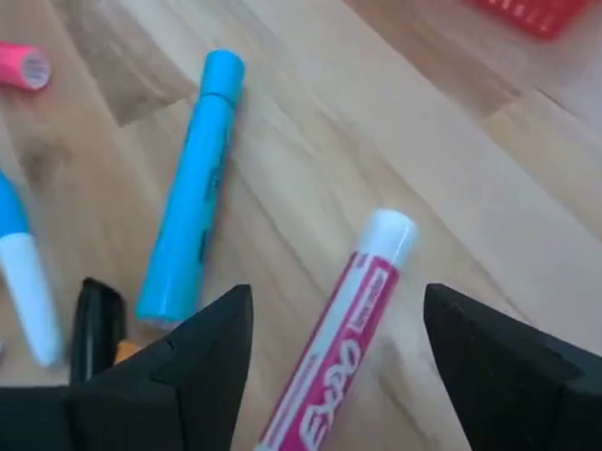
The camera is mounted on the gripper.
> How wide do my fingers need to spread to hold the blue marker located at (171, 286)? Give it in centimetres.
1.6 cm
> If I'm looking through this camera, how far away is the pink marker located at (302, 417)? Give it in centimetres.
11.2 cm
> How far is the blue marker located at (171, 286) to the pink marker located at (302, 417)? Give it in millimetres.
57 mm
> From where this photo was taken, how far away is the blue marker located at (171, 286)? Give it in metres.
0.130 m
